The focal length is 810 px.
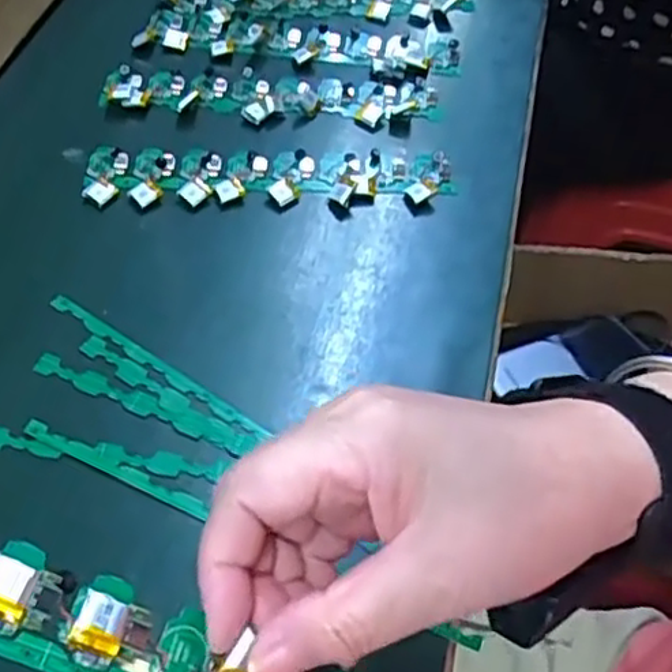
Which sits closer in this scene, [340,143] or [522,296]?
[340,143]

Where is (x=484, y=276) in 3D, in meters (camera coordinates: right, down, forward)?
(0.081, -0.033, 0.455)

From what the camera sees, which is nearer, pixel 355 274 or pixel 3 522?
pixel 3 522

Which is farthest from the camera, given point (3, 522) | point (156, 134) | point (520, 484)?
point (156, 134)

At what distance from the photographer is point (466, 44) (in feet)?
1.906

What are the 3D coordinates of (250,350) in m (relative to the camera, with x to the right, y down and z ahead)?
(-0.044, 0.008, 0.415)

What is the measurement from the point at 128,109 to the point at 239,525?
0.367m

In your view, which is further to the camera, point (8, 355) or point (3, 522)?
point (8, 355)

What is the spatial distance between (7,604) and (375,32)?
1.582ft

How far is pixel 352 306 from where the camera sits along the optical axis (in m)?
0.439

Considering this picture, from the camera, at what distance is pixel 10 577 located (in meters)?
0.225

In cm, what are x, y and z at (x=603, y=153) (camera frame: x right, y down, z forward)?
(27.9, -19.1, 87.3)

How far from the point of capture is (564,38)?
83.9 centimetres

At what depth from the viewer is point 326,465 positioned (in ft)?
0.754

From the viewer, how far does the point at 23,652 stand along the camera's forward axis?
8.76 inches

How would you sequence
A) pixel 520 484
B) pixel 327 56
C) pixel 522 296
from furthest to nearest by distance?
1. pixel 522 296
2. pixel 327 56
3. pixel 520 484

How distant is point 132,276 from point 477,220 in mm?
202

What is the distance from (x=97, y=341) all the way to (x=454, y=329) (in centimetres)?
18.7

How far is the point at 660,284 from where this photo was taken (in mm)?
689

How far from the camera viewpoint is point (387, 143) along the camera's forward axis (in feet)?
1.690

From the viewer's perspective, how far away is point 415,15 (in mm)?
604

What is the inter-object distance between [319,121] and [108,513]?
29.4 centimetres

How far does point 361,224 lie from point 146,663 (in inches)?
11.80
